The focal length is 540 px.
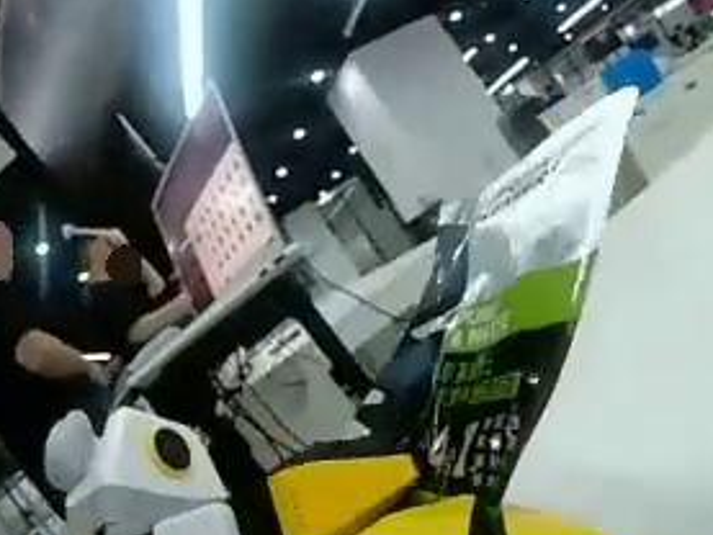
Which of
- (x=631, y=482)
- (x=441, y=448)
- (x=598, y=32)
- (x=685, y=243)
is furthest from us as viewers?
(x=598, y=32)

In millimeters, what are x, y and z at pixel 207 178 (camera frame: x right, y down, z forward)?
(-208, -119, 724)

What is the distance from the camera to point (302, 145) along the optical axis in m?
5.838

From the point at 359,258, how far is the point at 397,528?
5.856 meters

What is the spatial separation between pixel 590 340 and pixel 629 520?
0.600ft

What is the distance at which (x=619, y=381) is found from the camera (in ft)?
0.841

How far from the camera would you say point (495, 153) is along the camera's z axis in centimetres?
469.3

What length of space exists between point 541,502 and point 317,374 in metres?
1.643

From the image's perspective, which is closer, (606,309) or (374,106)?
(606,309)

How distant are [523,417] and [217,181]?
639 millimetres

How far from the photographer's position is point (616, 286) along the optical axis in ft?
1.266

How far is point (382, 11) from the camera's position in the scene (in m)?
4.569

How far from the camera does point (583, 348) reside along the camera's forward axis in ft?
1.076

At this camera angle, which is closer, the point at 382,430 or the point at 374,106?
the point at 382,430

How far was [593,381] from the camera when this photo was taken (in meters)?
0.278

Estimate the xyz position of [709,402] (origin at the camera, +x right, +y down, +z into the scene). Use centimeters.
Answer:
(14.3, 5.8, 18.6)

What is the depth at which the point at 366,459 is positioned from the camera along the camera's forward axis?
172 mm

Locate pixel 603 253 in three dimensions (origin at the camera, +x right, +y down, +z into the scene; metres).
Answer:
(0.242, -0.014, 0.498)

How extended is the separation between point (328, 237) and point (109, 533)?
587.1cm

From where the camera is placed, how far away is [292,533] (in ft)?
0.533

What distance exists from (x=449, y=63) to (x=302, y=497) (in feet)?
16.918

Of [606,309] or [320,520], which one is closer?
[320,520]

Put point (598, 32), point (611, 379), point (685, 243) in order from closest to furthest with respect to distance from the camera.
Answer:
point (611, 379)
point (685, 243)
point (598, 32)
